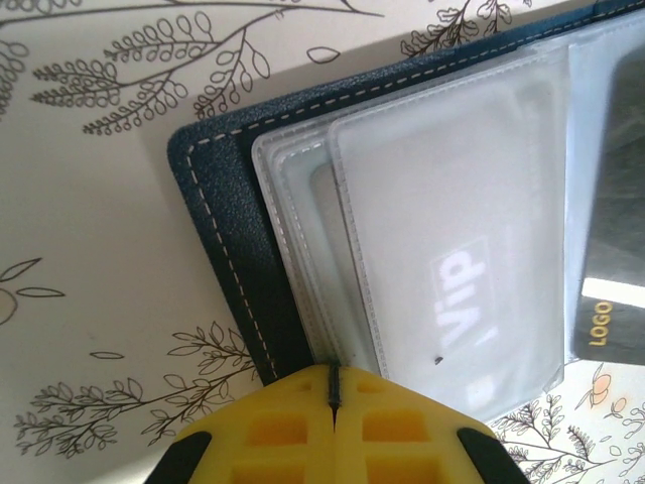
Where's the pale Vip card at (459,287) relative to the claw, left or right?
That's right.

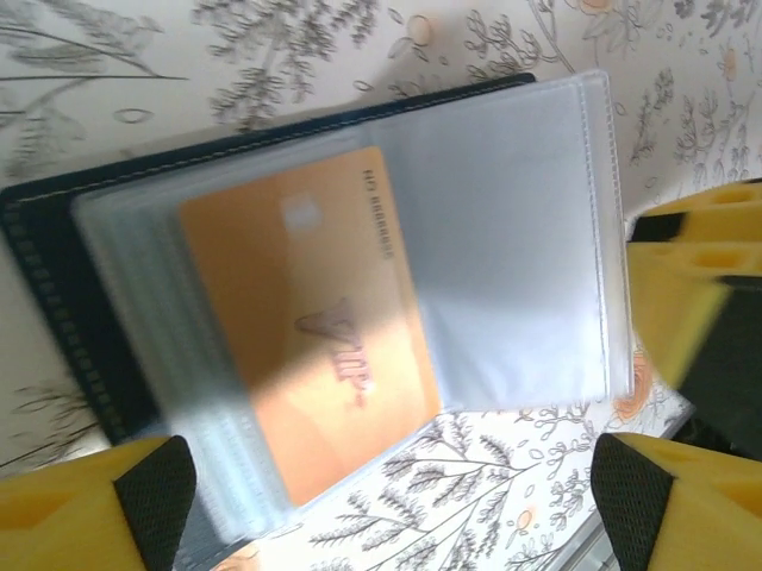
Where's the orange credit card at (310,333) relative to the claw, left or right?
That's left.

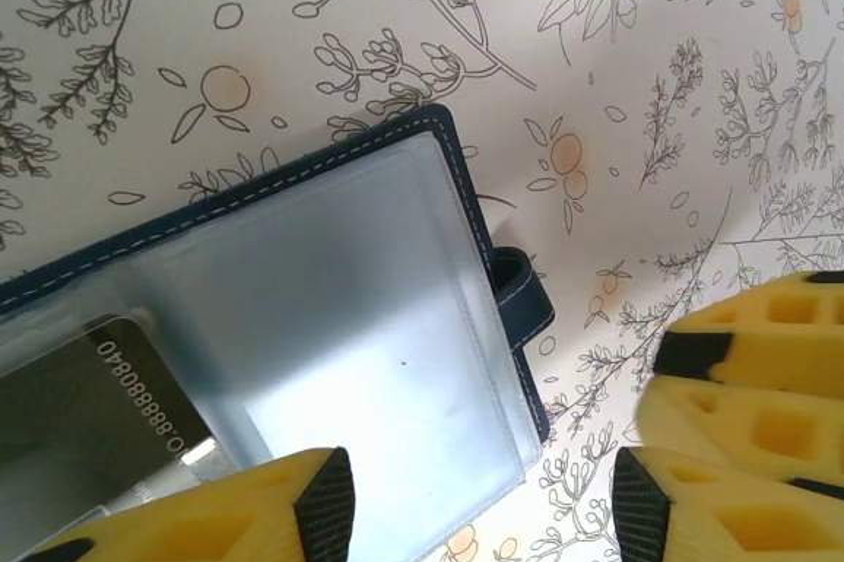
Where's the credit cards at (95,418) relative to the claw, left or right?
That's left.

